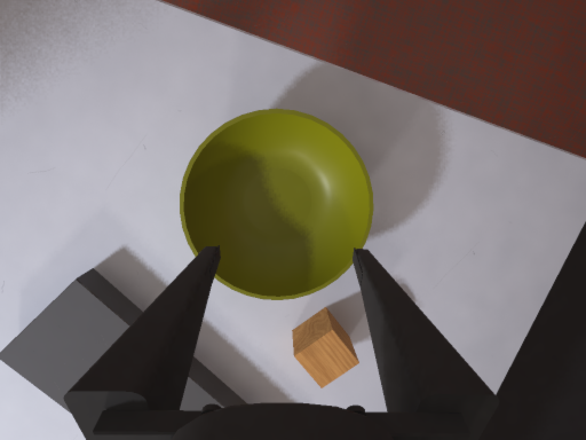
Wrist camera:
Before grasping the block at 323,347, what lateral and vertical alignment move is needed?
Right 2.8 centimeters, down 11.6 centimeters

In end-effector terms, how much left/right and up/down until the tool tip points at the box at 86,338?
Left 16.4 centimeters, down 11.3 centimeters

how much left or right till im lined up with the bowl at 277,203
Left 0.9 centimeters

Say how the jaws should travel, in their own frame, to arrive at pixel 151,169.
Left 11.0 centimeters, up 0.7 centimeters, forward 10.7 centimeters

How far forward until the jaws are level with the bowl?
Approx. 9.8 centimeters

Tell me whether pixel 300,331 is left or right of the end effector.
Right

